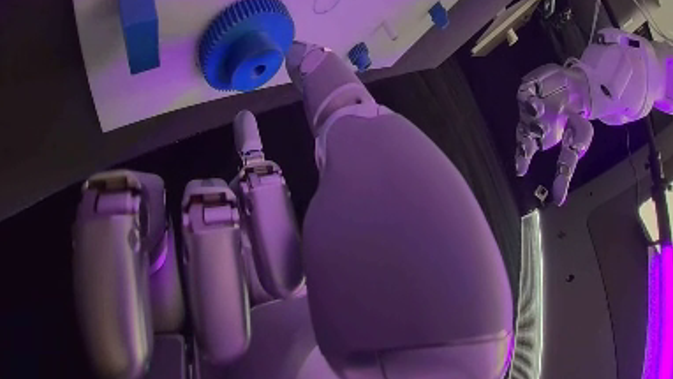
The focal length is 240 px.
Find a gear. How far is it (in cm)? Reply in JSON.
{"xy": [245, 43], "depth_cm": 11.6}
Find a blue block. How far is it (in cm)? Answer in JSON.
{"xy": [138, 22], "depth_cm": 5.9}
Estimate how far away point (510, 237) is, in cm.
162.1
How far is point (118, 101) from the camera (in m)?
0.108
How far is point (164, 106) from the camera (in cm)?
14.0
